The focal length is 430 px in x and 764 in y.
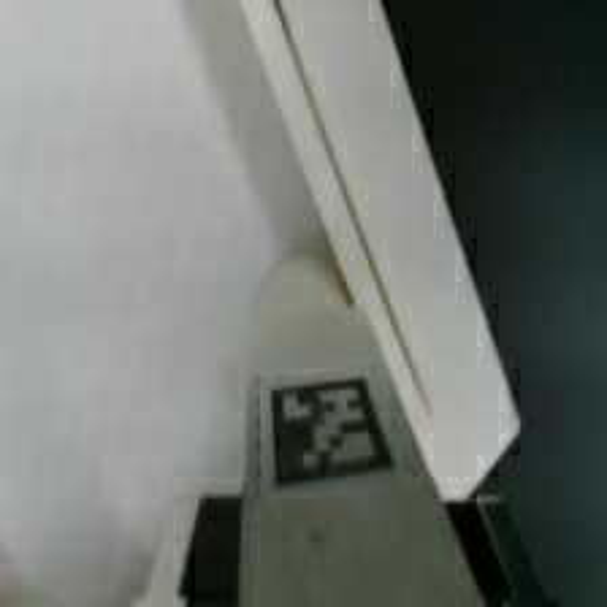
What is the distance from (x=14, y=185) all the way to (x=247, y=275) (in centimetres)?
7.0

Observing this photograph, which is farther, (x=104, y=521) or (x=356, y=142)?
(x=104, y=521)

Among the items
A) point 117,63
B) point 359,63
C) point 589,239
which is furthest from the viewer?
point 589,239

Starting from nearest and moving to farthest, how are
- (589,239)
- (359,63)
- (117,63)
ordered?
(359,63), (117,63), (589,239)

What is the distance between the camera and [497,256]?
146mm

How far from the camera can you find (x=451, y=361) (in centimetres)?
11.9

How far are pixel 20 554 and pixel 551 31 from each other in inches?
7.82

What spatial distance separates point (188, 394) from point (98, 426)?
29 millimetres

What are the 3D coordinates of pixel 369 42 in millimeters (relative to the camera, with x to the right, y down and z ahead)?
(15, -35, 103)

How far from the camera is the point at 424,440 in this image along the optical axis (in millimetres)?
122

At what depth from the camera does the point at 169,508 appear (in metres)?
0.15

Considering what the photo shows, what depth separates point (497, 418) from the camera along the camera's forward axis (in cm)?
12.3

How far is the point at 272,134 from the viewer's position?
0.13m

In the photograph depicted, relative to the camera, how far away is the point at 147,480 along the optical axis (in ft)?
0.47

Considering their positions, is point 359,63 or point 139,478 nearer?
point 359,63

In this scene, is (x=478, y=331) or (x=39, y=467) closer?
(x=478, y=331)

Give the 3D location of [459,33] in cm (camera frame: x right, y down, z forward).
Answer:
(4.7, -4.6, 13.3)

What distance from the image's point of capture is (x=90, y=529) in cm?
14.5

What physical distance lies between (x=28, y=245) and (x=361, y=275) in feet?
0.33

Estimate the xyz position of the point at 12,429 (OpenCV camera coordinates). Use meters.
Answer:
(-0.095, 0.024, 0.137)

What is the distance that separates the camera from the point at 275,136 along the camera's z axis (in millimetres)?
131

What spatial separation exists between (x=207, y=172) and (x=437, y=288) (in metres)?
0.07

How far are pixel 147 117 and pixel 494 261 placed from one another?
11.5 cm
